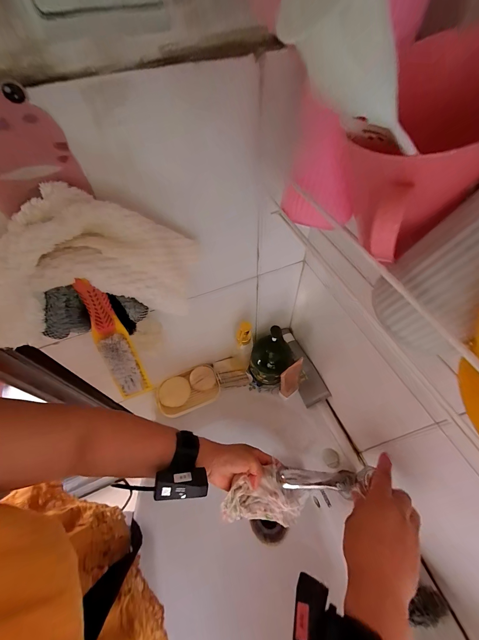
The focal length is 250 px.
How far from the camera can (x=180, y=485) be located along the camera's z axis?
34.2 centimetres

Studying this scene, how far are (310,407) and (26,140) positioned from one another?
1.815ft

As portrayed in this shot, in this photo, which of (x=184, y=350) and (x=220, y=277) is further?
(x=184, y=350)

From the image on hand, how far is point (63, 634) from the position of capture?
0.175 metres

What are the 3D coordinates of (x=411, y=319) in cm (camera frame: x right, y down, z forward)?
(9.0, 0.0, 13.3)

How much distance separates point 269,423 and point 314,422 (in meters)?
0.093

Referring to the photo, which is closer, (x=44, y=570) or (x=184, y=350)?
(x=44, y=570)

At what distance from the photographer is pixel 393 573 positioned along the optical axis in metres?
0.238

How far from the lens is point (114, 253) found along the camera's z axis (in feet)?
0.722

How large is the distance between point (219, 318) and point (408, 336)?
0.350 m

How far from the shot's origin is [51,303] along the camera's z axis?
9.62 inches

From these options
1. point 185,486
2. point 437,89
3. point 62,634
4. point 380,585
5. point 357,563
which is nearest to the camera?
point 437,89

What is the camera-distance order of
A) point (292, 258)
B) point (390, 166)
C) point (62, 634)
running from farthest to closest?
1. point (292, 258)
2. point (62, 634)
3. point (390, 166)

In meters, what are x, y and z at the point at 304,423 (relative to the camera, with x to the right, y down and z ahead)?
(0.133, 0.210, 0.515)

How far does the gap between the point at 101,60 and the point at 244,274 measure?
0.886 ft

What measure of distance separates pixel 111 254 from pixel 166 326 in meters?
0.221

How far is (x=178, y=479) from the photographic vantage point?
34.6 centimetres

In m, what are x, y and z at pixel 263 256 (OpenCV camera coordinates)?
(0.037, -0.097, 0.385)

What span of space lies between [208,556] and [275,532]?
0.509ft

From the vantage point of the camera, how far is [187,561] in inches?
16.74

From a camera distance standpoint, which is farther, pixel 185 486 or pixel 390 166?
pixel 185 486

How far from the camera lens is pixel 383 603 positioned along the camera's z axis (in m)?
0.222

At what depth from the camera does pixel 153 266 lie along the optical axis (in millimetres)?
239
